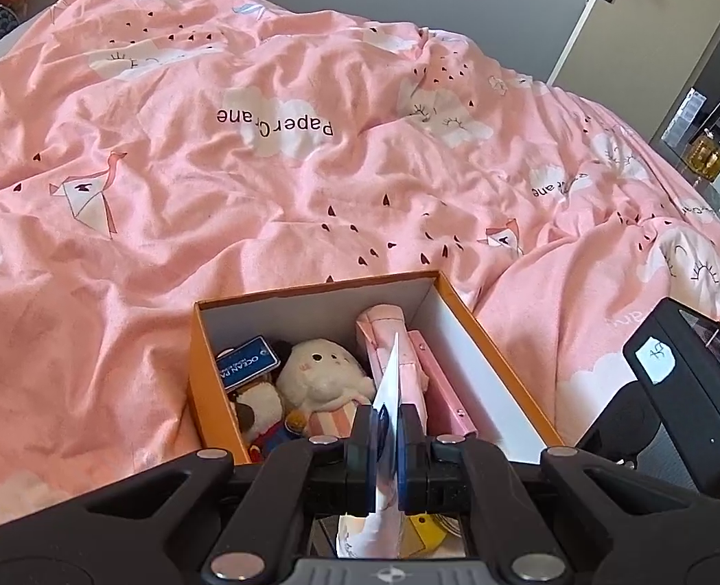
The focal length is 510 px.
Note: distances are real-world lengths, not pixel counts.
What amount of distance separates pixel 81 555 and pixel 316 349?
34.1 cm

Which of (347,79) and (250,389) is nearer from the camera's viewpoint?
(250,389)

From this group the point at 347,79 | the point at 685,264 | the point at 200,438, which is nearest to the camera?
the point at 200,438

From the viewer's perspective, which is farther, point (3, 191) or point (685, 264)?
point (685, 264)

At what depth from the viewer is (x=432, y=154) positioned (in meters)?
0.748

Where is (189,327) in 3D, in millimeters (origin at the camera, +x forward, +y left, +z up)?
(403, 140, -28)

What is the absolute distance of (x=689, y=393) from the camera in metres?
0.157

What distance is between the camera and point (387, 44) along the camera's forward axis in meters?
1.018

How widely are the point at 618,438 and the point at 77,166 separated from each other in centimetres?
58.9

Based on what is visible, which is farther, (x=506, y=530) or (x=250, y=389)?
(x=250, y=389)

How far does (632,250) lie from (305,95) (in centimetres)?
51.1

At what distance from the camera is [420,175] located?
724mm

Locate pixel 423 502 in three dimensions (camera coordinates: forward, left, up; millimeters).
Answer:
(98, -13, -43)

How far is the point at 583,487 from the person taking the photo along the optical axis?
0.077m

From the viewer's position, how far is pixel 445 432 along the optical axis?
1.272 feet

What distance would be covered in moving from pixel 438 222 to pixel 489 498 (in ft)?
1.860

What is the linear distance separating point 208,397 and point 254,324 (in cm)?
7.0

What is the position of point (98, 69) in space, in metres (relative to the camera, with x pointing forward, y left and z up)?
(0.645, 0.397, 0.332)

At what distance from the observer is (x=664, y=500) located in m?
0.070

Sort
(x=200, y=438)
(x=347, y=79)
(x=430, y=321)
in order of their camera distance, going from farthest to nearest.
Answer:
(x=347, y=79) > (x=430, y=321) > (x=200, y=438)

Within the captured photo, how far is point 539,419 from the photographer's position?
1.164ft

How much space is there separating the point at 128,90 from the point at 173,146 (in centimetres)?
12.8

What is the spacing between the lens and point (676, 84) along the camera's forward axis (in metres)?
2.069
